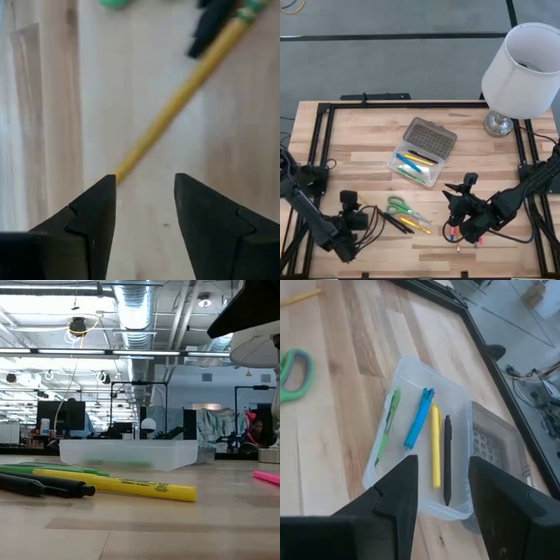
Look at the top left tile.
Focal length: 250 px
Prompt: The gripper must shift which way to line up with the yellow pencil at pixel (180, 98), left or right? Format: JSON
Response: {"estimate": "right"}

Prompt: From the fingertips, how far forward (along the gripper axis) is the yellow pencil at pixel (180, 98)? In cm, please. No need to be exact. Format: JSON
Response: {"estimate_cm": 5}

